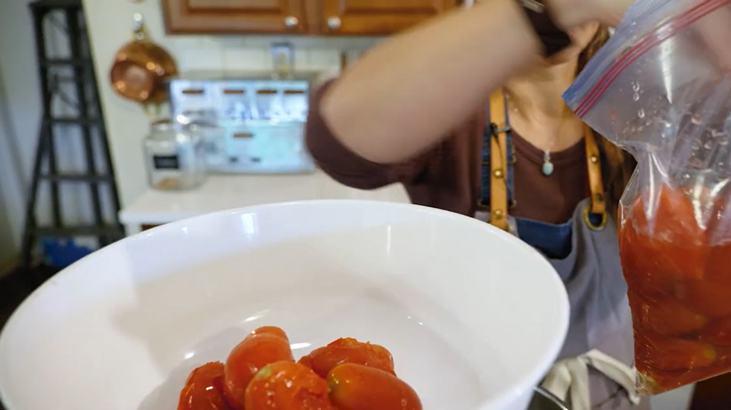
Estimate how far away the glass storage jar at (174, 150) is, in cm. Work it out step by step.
Edges: (169, 119), (169, 190)
Physical size ≈ 17.4 cm
Size in the image = 190 − 119 = 71 px
Focal length ≈ 580 px
Distance from the camera = focal length × physical size ÷ size in the image = 580 × 17.4 ÷ 71 = 142.1 cm
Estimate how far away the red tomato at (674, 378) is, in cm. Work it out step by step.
Edges: (636, 374), (723, 374)
Physical size ≈ 5.1 cm
Size in the image = 723 − 636 = 87 px
Distance from the camera = focal length × physical size ÷ size in the image = 580 × 5.1 ÷ 87 = 34.0 cm
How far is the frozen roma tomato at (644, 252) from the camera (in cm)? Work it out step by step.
Edges: (620, 229), (672, 290)
Physical size ≈ 4.1 cm
Size in the image = √((672 − 620)² + (290 − 229)²) = 80 px
Distance from the camera = focal length × physical size ÷ size in the image = 580 × 4.1 ÷ 80 = 29.7 cm
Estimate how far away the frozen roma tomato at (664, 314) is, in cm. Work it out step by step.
Edges: (630, 307), (708, 321)
Physical size ≈ 4.1 cm
Size in the image = √((708 − 630)² + (321 − 307)²) = 79 px
Distance from the camera = focal length × physical size ÷ size in the image = 580 × 4.1 ÷ 79 = 30.1 cm
